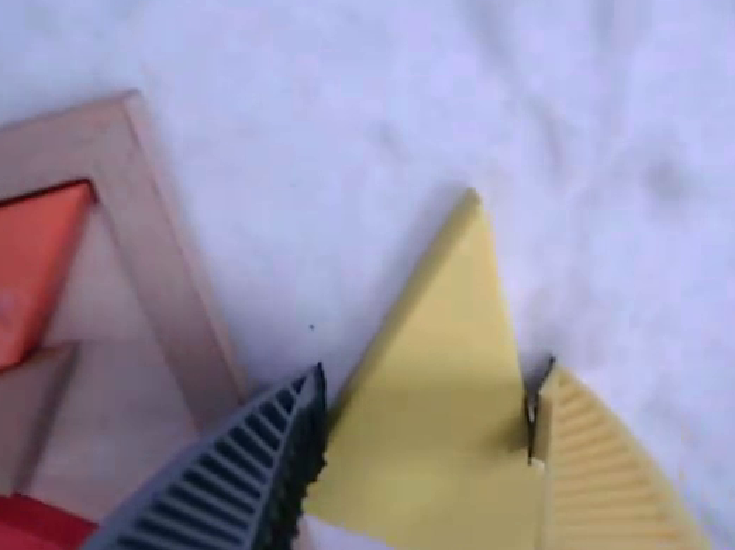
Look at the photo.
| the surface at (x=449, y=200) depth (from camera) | 11.4 cm |
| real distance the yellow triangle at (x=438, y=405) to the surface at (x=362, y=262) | 3.1 cm |
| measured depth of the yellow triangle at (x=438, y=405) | 12.1 cm |
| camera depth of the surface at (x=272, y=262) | 11.9 cm |
